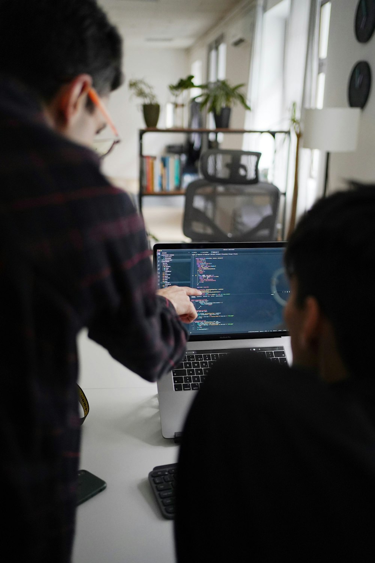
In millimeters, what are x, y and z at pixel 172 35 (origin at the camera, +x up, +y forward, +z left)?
(4313, 8641, 267)

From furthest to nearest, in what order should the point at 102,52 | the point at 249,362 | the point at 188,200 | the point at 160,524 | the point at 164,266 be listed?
the point at 188,200 > the point at 164,266 > the point at 160,524 > the point at 102,52 > the point at 249,362

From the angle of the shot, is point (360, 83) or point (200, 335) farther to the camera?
point (360, 83)

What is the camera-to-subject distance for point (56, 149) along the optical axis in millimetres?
540

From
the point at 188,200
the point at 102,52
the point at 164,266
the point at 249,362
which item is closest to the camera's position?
the point at 249,362

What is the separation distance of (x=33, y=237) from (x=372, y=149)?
3080 mm

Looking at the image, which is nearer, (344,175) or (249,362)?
(249,362)

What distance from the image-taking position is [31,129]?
1.76 feet

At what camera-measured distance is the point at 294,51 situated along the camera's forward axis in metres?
4.41

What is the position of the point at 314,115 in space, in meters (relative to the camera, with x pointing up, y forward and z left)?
(1.02, 3.02, -0.78)

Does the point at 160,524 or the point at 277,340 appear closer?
the point at 160,524

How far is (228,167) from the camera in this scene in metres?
3.27

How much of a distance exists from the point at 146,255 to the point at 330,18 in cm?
384

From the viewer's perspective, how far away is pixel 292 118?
3.75 meters

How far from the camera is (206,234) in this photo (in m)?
3.29

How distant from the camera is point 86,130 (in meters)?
0.66

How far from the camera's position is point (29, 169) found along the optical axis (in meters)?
0.52

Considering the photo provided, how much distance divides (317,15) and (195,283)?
3622 mm

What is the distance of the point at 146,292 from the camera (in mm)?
646

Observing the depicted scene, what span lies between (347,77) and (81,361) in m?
3.04

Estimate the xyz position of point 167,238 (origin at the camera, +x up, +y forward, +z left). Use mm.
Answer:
(508, 5770, 235)

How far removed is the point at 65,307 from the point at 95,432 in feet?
2.12

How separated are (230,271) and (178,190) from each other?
10.7 feet
